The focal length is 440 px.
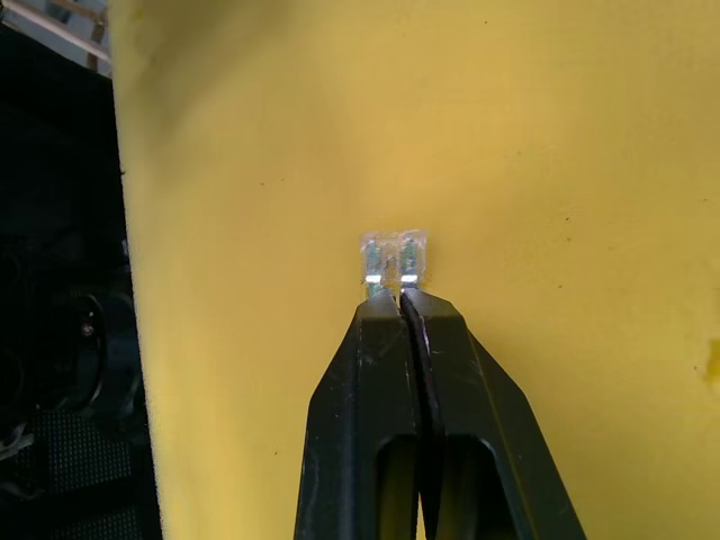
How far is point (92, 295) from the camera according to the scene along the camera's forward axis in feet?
0.940

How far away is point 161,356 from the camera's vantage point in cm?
19.0

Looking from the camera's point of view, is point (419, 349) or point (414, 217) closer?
point (419, 349)

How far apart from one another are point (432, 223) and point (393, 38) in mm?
62

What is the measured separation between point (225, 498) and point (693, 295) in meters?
0.155

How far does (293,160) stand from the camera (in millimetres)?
153

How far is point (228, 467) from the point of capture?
157 mm

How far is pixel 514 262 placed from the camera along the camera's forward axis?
105 millimetres

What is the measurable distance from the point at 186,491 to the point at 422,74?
17.2 cm

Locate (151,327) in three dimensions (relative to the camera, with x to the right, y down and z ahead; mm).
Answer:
(-95, 27, 197)

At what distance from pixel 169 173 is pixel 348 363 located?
168 mm

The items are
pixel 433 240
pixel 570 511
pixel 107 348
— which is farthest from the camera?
pixel 107 348

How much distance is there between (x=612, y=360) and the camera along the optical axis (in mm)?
92

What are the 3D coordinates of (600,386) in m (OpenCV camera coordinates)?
(0.050, 0.025, 0.092)

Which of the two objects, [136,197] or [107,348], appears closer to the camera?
[136,197]

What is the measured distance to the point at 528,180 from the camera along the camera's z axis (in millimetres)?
105

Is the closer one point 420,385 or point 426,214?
point 420,385

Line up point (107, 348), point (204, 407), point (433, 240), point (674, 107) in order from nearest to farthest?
point (674, 107), point (433, 240), point (204, 407), point (107, 348)

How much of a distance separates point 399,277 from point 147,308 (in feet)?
0.451

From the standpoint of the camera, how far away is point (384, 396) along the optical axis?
6.2cm

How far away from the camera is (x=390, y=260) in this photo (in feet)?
0.390

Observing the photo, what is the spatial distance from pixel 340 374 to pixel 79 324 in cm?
25.9

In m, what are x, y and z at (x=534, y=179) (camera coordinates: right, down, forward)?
(0.041, -0.021, 0.104)
